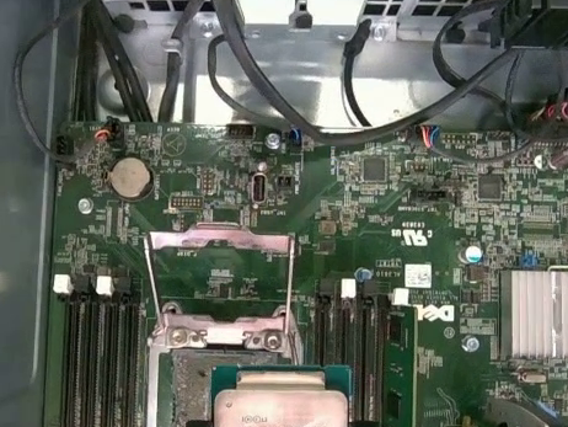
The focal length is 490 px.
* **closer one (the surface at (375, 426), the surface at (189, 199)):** The surface at (375, 426)
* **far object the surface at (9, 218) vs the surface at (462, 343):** The surface at (462, 343)
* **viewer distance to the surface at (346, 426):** 15 centimeters
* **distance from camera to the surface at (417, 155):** 25 centimeters
